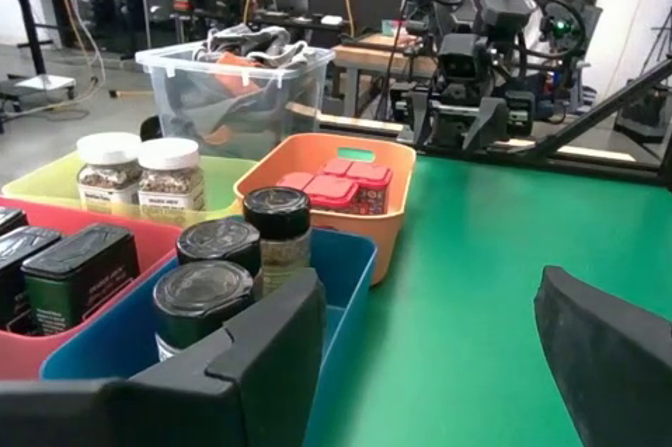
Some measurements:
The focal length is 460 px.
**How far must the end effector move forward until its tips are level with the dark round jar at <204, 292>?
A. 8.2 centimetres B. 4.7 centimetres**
A

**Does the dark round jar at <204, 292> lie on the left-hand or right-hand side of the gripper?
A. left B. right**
A

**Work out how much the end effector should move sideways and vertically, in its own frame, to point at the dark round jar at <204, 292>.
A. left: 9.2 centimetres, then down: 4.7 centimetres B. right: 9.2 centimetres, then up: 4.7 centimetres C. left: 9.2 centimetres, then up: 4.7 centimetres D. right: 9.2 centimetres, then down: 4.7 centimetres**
A

